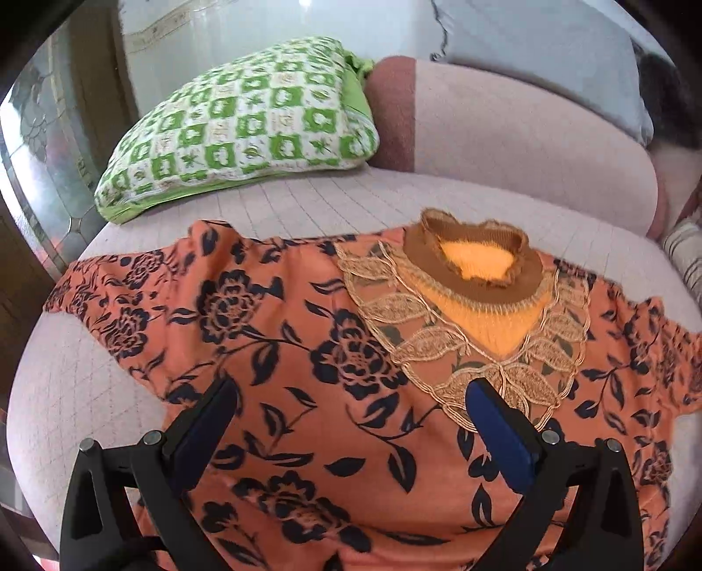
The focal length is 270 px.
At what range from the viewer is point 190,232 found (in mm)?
228

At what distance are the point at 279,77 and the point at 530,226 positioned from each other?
0.421 meters

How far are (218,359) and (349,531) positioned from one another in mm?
148

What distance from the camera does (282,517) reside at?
0.103 metres

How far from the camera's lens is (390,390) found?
17.4cm

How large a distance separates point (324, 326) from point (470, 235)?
182 millimetres

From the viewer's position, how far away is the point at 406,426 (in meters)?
0.158

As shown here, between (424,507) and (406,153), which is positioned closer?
(424,507)

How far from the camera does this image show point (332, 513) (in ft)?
0.391

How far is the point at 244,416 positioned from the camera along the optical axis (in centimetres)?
15.9

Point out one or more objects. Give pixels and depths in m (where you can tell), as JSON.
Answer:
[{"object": "gold lace collar", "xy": [429, 344]}, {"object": "pale pink quilted sofa seat", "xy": [307, 202], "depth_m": 0.340}]

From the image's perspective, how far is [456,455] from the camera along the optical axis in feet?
0.471

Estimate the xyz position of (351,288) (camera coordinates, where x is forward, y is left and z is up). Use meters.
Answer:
(0.229, -0.002, 0.011)

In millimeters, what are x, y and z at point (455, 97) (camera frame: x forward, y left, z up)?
(336, -183, 351)

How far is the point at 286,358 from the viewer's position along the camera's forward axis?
0.190 meters

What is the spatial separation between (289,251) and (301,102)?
22.3 cm

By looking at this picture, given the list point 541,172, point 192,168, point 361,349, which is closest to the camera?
point 361,349

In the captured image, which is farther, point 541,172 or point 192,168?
point 541,172
